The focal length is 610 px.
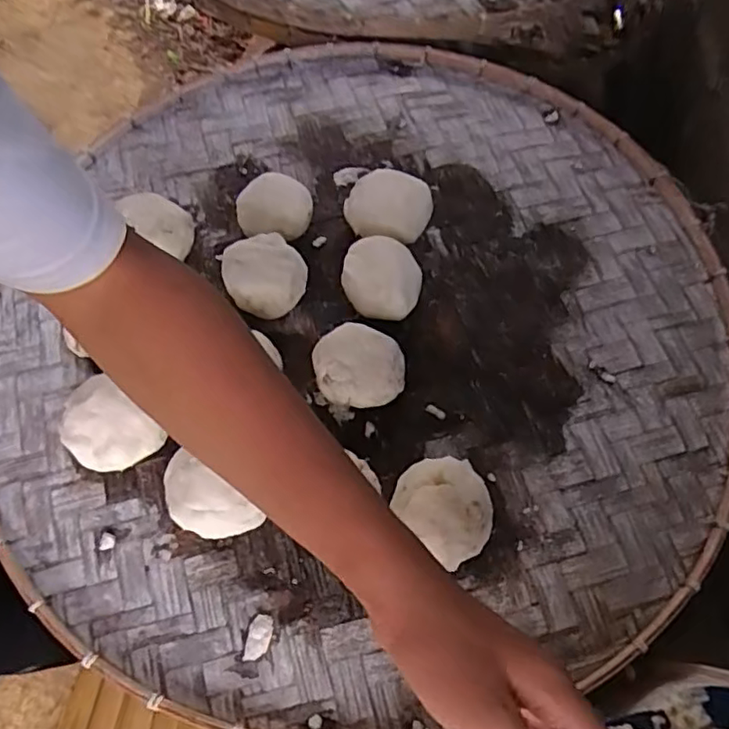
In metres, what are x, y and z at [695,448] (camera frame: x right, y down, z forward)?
(0.295, 0.075, 0.540)

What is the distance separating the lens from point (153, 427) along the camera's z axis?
518mm

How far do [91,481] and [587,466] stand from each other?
0.430 metres

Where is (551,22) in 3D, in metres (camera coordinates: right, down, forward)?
(0.232, -0.423, 0.762)

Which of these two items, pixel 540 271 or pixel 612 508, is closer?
pixel 612 508

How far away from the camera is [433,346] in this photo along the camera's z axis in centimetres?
57.1

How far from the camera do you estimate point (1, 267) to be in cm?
29.9

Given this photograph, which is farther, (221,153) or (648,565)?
(221,153)

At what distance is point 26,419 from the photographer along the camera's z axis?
21.91 inches

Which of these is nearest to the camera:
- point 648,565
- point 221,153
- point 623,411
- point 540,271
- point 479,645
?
point 479,645

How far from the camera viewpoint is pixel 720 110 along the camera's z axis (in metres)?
0.804

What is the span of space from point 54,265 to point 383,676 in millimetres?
368

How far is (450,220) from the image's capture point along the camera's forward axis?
25.15 inches

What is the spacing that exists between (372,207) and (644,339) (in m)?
0.290

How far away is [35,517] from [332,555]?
0.333m

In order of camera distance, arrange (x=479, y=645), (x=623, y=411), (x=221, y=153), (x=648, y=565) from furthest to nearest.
(x=221, y=153) > (x=623, y=411) > (x=648, y=565) > (x=479, y=645)

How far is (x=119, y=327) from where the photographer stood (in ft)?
1.117

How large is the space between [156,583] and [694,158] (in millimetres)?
941

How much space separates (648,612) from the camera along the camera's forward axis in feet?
1.579

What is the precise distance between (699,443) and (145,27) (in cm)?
178.1

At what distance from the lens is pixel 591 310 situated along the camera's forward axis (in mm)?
596

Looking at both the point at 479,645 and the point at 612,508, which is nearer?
the point at 479,645

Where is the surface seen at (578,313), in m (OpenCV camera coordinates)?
(0.209, -0.050, 0.595)
